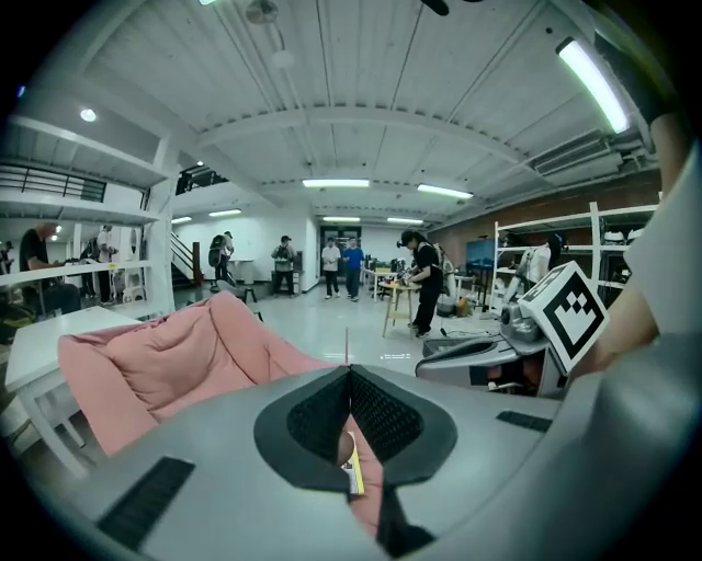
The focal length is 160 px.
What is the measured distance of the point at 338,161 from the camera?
2730 millimetres

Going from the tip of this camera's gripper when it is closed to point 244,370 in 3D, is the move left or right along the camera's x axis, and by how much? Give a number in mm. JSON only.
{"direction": "left", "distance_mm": 395}

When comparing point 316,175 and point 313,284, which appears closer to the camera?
point 316,175

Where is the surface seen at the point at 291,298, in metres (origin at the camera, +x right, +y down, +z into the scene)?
(-1.559, 0.399, 4.285)

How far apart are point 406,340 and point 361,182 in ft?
9.063

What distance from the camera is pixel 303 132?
188.3cm

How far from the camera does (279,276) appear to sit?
4.355 m

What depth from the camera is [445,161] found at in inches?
93.39

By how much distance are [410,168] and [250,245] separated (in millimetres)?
4719

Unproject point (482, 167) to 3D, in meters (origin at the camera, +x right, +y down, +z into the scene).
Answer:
(2.472, -2.186, 2.229)

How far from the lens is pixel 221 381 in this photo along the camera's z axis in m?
0.414

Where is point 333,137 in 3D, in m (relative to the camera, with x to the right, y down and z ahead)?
(-0.239, -2.242, 2.050)

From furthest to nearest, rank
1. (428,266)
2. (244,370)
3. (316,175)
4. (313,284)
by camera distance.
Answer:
(313,284) > (316,175) > (428,266) > (244,370)

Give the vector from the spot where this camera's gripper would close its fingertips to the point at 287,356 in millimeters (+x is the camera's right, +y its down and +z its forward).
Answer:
(-245, 228, 478)

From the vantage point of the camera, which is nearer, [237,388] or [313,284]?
[237,388]

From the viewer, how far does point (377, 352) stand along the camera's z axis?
183.6cm

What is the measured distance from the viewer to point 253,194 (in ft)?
11.503

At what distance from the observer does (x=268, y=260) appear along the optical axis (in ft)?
15.379

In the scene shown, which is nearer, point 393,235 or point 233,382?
point 233,382

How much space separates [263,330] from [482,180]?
14.704ft

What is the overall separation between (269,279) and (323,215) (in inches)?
104.57

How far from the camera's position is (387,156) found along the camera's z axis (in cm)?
248.1

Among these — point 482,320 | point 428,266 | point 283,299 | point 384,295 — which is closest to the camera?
point 428,266

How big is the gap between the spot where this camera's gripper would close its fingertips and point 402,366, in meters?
1.728

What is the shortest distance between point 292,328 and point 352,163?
3.173 meters

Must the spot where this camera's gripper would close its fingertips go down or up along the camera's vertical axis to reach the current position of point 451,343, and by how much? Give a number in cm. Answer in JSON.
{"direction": "down", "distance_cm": 22.5}

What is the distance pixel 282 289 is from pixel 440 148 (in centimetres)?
498.4
